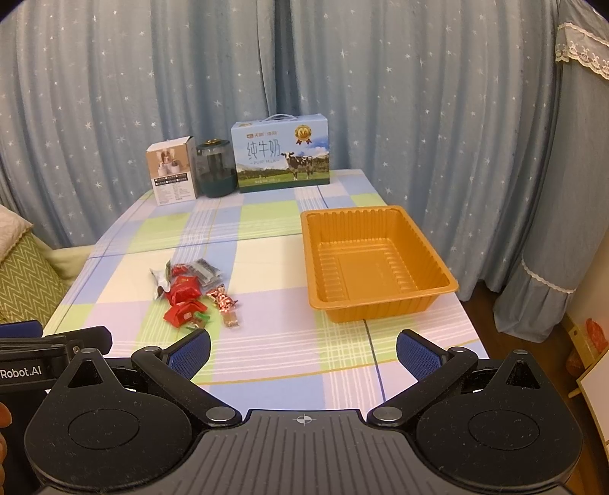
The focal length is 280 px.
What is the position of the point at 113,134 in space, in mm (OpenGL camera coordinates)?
(-748, 507, -854)

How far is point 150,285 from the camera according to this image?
517mm

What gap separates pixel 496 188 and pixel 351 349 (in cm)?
110.2

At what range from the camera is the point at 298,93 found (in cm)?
83.4

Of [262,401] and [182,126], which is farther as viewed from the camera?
[182,126]

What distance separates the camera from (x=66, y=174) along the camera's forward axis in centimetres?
91.5

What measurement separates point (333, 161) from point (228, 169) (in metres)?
0.403

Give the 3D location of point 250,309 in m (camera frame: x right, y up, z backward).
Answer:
(-0.087, -0.075, -0.457)

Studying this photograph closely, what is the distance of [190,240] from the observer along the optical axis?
2.104ft

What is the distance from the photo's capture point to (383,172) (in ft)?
3.453

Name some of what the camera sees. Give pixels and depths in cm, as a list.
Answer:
- orange tray [375, 262]: 53.6 cm

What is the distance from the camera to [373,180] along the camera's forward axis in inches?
42.23

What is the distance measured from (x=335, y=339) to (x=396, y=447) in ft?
1.189

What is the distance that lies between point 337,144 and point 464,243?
792mm

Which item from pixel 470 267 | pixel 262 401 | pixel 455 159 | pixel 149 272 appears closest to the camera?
pixel 262 401

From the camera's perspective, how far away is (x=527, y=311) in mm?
1093

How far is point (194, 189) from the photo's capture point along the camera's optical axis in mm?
823

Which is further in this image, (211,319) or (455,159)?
(455,159)
